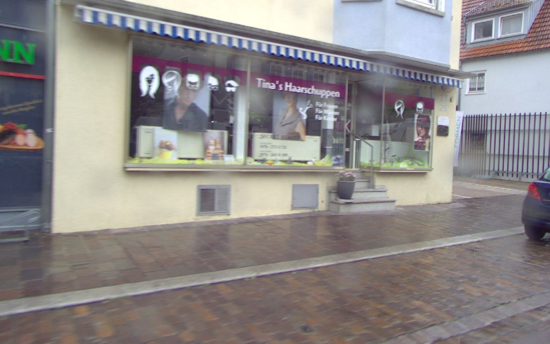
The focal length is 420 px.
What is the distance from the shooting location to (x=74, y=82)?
615 cm

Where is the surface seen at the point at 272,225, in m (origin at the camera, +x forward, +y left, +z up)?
(8.28, 0.04, -1.02)

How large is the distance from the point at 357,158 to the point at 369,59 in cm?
241

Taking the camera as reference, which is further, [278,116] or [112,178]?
[278,116]

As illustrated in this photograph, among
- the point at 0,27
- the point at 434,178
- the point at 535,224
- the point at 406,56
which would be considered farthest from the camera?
the point at 434,178

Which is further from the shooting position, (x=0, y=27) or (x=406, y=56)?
(x=406, y=56)

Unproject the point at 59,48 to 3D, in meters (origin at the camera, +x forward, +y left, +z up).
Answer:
(6.03, 3.19, 1.75)

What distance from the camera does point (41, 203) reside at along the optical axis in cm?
625

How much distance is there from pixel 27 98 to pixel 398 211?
8.13 meters

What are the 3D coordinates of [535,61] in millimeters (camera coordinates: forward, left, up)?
(18567, -11573, 4722)

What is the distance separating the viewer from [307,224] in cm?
878

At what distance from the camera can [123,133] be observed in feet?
21.4

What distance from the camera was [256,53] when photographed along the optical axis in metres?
7.96

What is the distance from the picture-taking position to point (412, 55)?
9022 mm

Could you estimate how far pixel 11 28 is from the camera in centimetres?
596

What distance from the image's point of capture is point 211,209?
7.61 metres

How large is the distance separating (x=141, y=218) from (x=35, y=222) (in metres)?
1.58

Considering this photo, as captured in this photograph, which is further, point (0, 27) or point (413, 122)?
point (413, 122)

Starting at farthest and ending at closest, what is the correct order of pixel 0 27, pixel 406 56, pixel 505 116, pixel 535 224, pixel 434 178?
pixel 505 116, pixel 434 178, pixel 406 56, pixel 535 224, pixel 0 27

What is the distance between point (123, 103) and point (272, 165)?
2.93 metres

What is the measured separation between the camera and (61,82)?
607 cm

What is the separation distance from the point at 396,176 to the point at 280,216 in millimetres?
3484

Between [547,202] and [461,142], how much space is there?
14.9 metres
